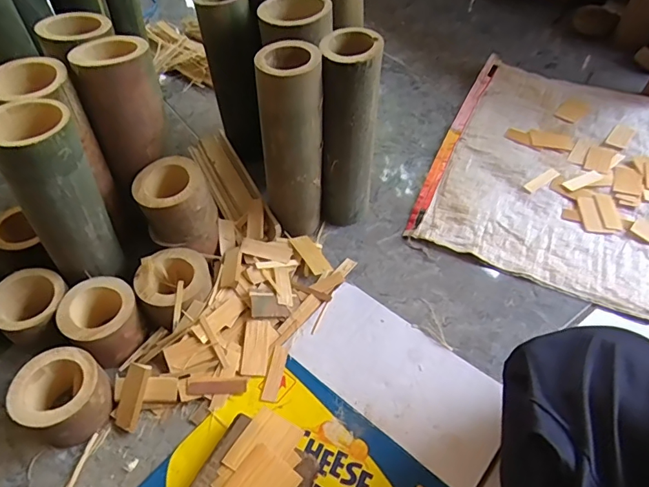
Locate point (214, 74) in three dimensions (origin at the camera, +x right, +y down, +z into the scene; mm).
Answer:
(-178, -274, 728)

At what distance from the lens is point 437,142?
0.901m

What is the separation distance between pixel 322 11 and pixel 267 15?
75mm

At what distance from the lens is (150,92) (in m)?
0.564

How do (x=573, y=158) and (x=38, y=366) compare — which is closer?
(x=38, y=366)

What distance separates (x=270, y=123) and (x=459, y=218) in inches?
14.03

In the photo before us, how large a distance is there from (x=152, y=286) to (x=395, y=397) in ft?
1.104

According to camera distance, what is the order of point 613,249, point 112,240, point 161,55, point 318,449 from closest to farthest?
point 318,449 → point 112,240 → point 613,249 → point 161,55

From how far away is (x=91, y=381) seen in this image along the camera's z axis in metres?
0.491

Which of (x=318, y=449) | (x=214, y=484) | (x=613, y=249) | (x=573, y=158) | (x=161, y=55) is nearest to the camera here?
(x=214, y=484)

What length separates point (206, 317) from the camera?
580 mm

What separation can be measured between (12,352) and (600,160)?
98.9cm

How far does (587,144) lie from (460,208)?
330 mm

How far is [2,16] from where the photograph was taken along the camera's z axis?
2.315ft

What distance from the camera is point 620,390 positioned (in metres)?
0.396

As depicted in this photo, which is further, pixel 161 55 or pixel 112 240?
pixel 161 55

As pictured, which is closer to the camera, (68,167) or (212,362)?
(68,167)

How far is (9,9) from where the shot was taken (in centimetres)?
71.3

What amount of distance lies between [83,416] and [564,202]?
768mm

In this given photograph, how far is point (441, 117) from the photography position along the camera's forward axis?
94.5 centimetres

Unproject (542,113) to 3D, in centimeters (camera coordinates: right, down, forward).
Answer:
(44.5, -26.6, 94.8)

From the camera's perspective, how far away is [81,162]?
19.50 inches

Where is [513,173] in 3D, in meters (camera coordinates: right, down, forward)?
(0.333, -0.124, 0.813)
